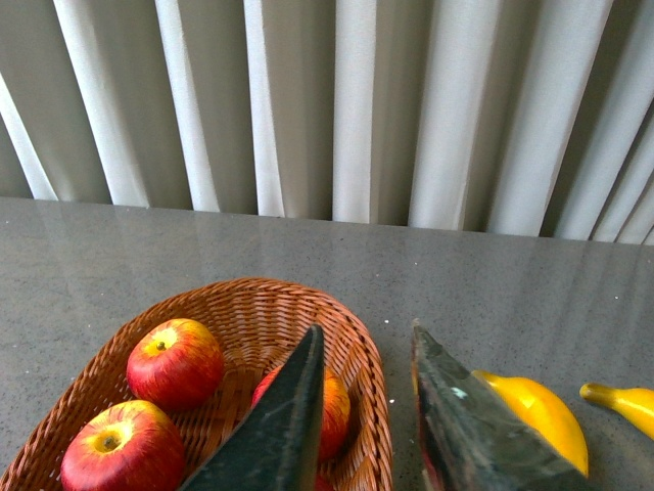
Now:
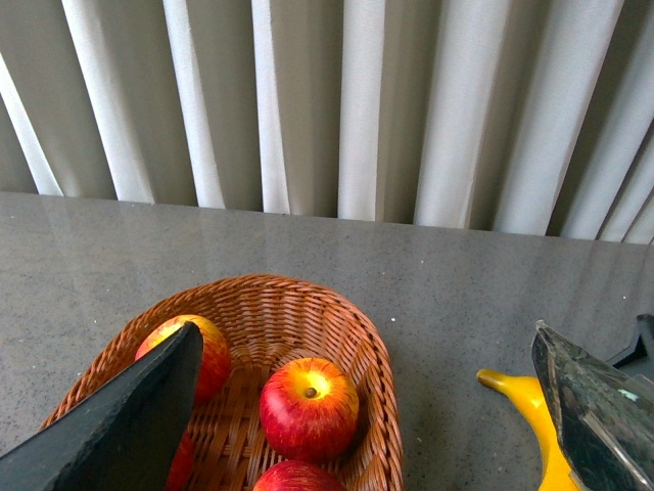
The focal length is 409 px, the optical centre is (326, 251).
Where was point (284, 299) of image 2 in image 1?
[277, 302]
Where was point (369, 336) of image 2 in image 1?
[361, 338]
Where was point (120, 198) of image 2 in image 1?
[115, 203]
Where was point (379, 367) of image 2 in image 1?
[370, 369]
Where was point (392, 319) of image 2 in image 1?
[386, 321]
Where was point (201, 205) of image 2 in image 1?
[196, 208]
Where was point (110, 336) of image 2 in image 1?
[104, 340]
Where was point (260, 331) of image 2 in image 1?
[253, 335]
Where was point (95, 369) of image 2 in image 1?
[87, 374]
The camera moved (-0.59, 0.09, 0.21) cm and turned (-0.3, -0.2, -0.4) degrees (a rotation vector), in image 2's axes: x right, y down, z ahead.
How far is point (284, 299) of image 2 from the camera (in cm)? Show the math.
In image 1: (277, 302)
Lens distortion: small
Corrected for the turn = (277, 302) rotated by (0.3, 0.2, 0.4) degrees = (278, 299)
Shift in x = 278 − 284 = -6 px, too small to triangulate
Depth by eye ≈ 41.2 cm
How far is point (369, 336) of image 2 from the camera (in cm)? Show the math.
In image 1: (361, 338)
Lens distortion: small
Corrected for the turn = (361, 338) rotated by (0.3, 0.2, 0.4) degrees = (362, 336)
Shift in x = 362 − 369 = -7 px, too small to triangulate
Depth by eye ≈ 34.5 cm
